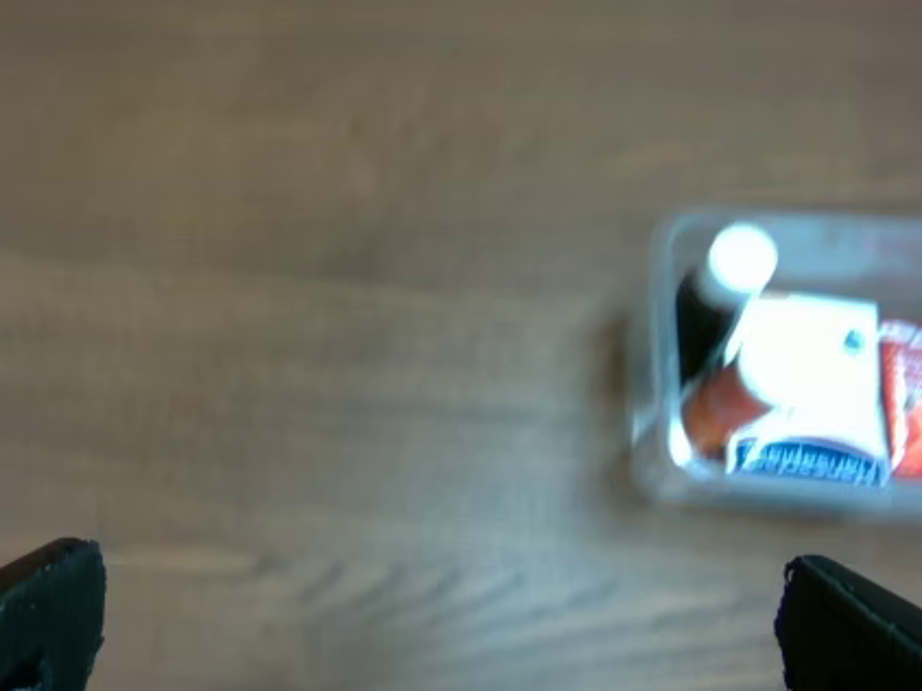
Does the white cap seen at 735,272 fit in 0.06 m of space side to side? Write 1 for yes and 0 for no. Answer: 1
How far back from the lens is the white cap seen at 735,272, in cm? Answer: 31.1 cm
